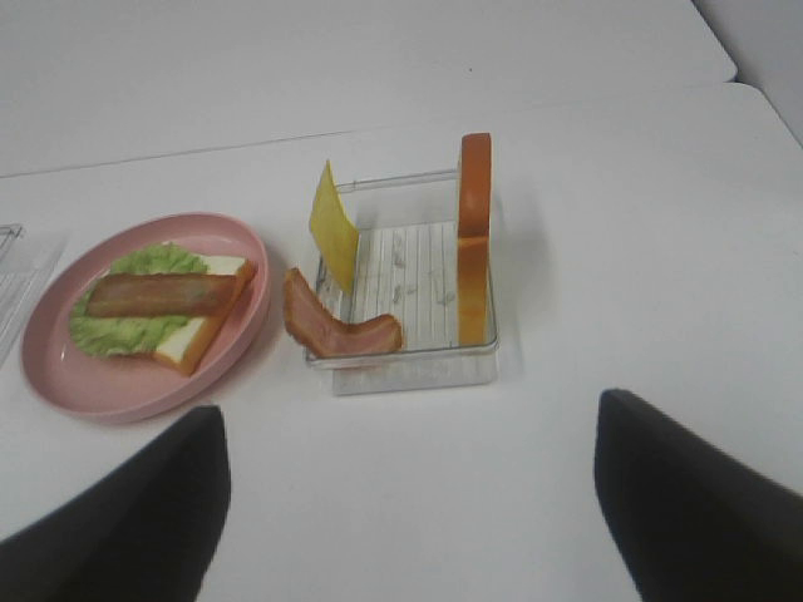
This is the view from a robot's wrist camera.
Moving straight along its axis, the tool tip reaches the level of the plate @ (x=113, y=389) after 330mm.
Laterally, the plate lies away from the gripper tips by 216mm to the left.
